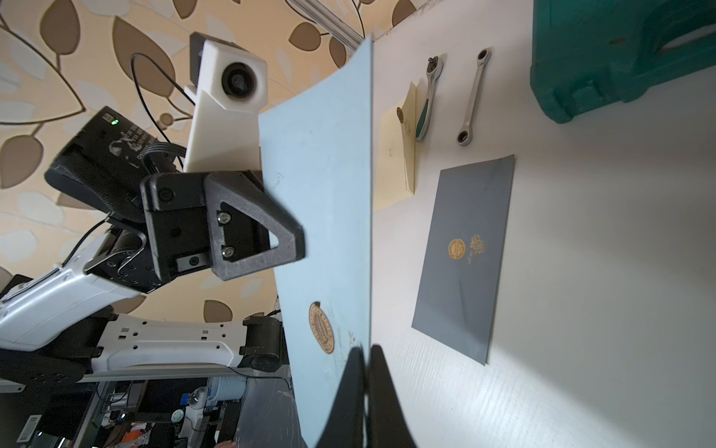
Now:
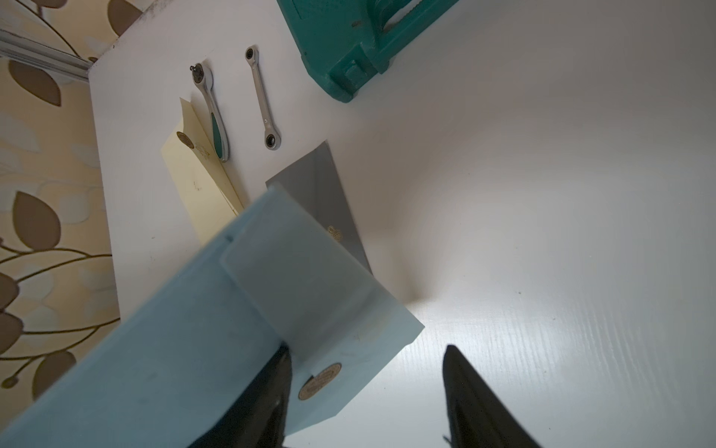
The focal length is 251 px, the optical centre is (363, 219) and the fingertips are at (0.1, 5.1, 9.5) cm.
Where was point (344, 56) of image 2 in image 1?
[582, 74]
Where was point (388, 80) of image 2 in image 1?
[624, 110]
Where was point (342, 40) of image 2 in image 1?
[588, 57]
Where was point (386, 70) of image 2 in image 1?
[635, 98]
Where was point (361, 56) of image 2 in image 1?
[604, 78]
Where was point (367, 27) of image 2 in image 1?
[630, 46]
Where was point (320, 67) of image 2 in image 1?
[545, 81]
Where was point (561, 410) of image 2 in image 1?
out of view
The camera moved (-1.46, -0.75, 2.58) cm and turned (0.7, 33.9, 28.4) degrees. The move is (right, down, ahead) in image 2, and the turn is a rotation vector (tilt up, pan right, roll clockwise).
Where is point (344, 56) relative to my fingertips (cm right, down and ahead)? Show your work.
In image 1: (582, 74)
Lens distortion: small, but non-square pixels can throw off triangulation
Depth ≈ 24.1 cm
Right of the camera ≈ -1.8 cm
Down from the camera ≈ -14.7 cm
From the fingertips = (right, down, depth) - fingertips = (-1.8, -14.7, 24.1) - (0.1, 5.1, 9.5) = (-1.9, -19.8, 14.6) cm
Would the fingertips close on that exact spot? no
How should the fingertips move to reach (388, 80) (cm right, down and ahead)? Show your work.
In image 1: (624, 110)
Lens distortion: small, but non-square pixels can throw off triangulation
Depth ≈ 27.6 cm
Right of the camera ≈ 2.7 cm
Down from the camera ≈ -14.3 cm
From the fingertips = (right, down, depth) - fingertips = (2.7, -14.3, 27.6) - (0.1, 5.1, 9.5) = (2.6, -19.4, 18.1) cm
Would the fingertips close on that exact spot? no
